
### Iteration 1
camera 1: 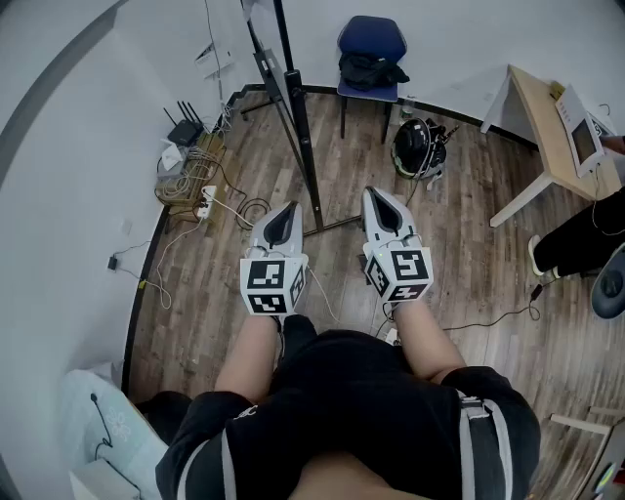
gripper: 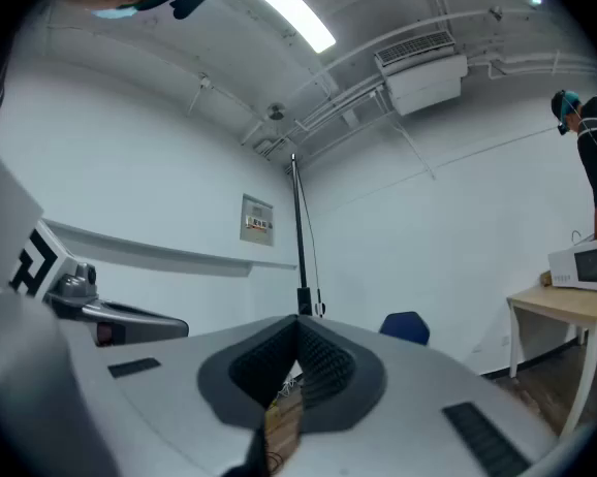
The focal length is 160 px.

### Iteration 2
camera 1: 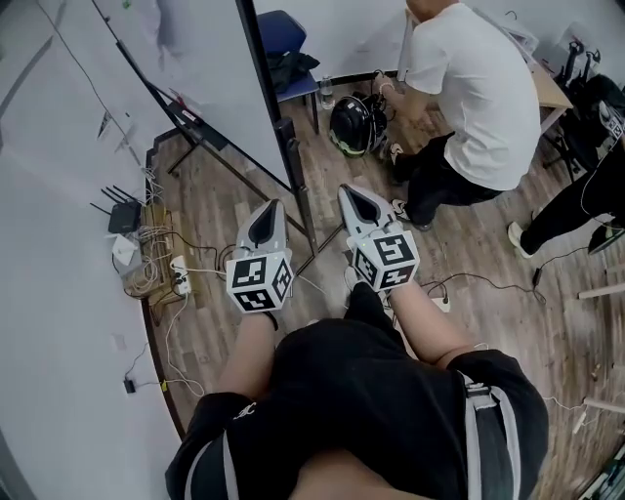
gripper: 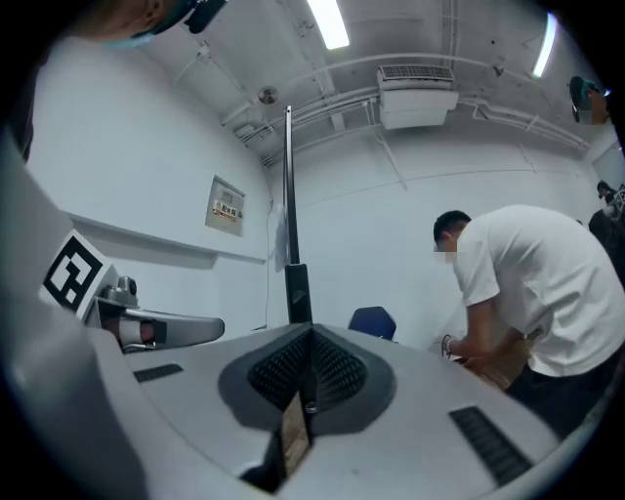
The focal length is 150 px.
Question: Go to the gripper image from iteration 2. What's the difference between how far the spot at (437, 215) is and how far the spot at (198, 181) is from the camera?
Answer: about 0.29 m

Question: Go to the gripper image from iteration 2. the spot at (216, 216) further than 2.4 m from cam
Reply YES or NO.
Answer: NO

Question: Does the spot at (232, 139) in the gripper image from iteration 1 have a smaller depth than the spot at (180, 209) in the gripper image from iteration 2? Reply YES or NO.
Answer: NO

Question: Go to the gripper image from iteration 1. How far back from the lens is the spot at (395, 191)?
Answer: about 1.59 m

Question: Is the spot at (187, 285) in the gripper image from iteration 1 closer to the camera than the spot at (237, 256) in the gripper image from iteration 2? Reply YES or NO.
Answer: YES

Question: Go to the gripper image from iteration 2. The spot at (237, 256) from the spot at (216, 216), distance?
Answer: about 0.48 m

